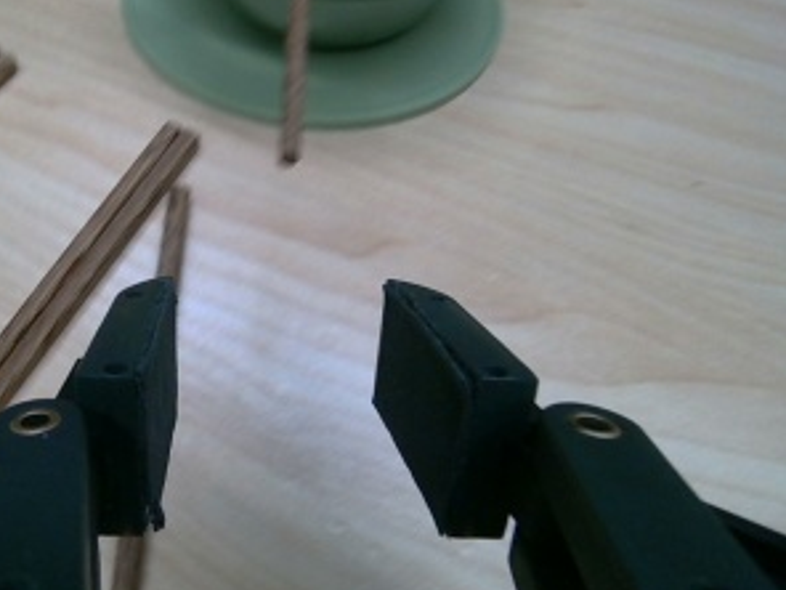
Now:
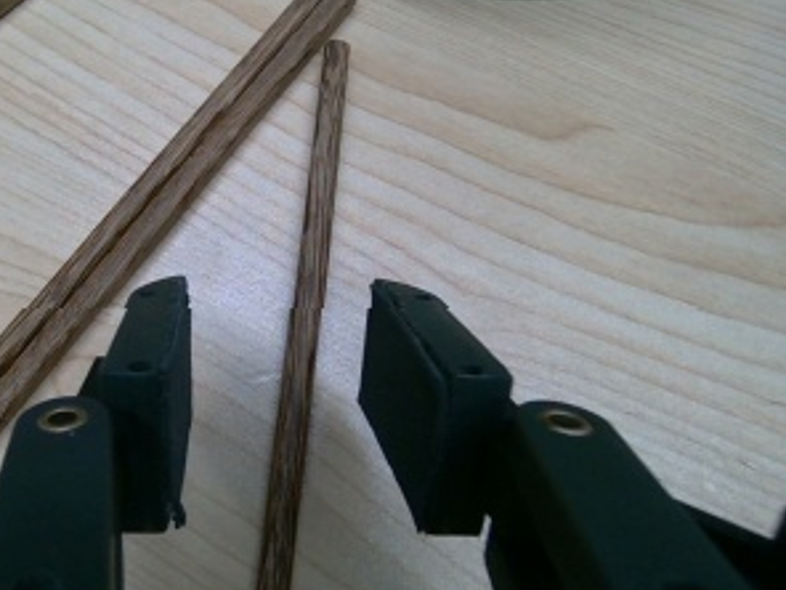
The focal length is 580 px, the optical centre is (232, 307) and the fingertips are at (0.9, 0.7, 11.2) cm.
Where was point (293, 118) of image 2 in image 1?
[141, 256]
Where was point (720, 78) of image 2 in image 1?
[497, 192]
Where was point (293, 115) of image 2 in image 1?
[141, 254]
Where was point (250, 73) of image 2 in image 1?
[104, 220]
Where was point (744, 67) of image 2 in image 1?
[517, 181]
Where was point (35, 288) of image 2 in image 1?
out of view
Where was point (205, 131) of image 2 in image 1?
[65, 276]
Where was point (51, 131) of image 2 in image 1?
out of view
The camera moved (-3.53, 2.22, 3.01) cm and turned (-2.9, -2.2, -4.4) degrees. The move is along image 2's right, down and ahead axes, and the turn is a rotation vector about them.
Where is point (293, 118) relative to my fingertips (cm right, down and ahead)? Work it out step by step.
Match in image 1: (141, 256)
Lens distortion: small
With the camera's turn undone = (141, 256) rotated by (2.9, 2.2, 4.4) degrees = (168, 221)
Disparity in x = 168 − 293 = -125 px
Pixels from centre = 168 − 232 = -64 px
Depth = (focal length × move right − pixels from centre × move ahead) ÷ disparity = (580 × (-3.53) − (-64) × 3.01) ÷ (-125) = (-2047.4 − (-192.64)) ÷ (-125) = -1854.76 ÷ (-125) = 14.8 cm
Right of the camera = (x − centre x) × depth ÷ focal length = (293 − 232) × 14.8 ÷ 580 = 1.6 cm
Down from the camera = (y − centre y) × depth ÷ focal length = (118 − 307) × 14.8 ÷ 580 = -4.8 cm
From the fingertips = (right, down, depth) − fingertips = (1.6, -4.8, 14.8) − (0.9, 0.7, 11.2) = (0.7, -5.5, 3.6) cm
Between the fingers? no
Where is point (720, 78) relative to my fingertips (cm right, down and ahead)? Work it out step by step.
Match in image 1: (497, 192)
Lens distortion: small
With the camera's turn undone = (497, 192) rotated by (2.9, 2.2, 4.4) degrees = (537, 181)
Disparity in x = 537 − 720 = -183 px
Pixels from centre = 537 − 232 = 305 px
Depth = (focal length × move right − pixels from centre × move ahead) ÷ disparity = (580 × (-3.53) − 305 × 3.01) ÷ (-183) = (-2047.4 − 918.05) ÷ (-183) = -2965.45 ÷ (-183) = 16.2 cm
Right of the camera ≈ 13.8 cm
Down from the camera ≈ -6.5 cm
From the fingertips = (right, down, depth) − fingertips = (13.8, -6.5, 16.2) − (0.9, 0.7, 11.2) = (12.9, -7.2, 5.0) cm
Between the fingers? no
